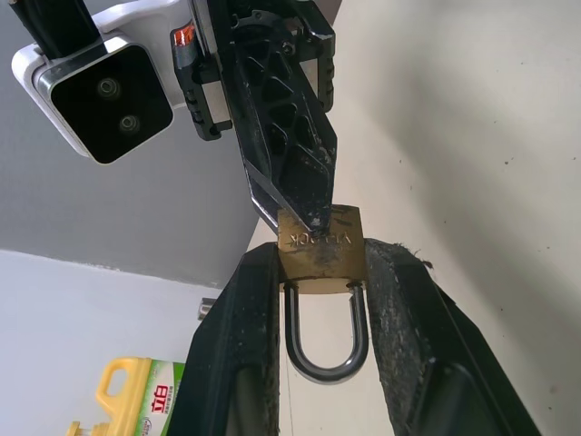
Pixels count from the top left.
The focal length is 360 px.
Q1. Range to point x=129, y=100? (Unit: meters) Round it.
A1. 0.14 meters.

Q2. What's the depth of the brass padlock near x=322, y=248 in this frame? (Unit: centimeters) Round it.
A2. 9 centimeters.

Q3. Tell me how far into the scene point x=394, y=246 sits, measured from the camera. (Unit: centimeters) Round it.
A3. 9 centimeters.

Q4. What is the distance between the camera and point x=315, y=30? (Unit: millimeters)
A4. 128 millimeters.

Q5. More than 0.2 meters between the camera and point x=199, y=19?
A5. No.

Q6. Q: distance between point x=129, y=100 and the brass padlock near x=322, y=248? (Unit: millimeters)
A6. 105 millimeters.

